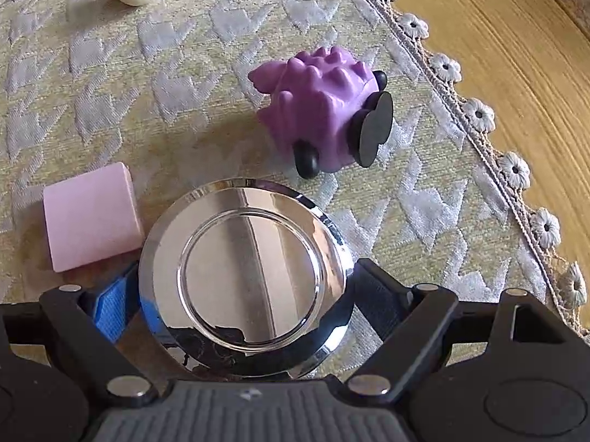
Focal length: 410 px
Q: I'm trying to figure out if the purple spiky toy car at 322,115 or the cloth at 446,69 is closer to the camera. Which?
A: purple spiky toy car
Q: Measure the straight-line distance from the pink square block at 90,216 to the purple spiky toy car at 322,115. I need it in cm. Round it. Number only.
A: 11
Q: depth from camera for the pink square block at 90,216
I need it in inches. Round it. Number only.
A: 7
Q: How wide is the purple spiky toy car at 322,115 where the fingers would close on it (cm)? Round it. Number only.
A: 5
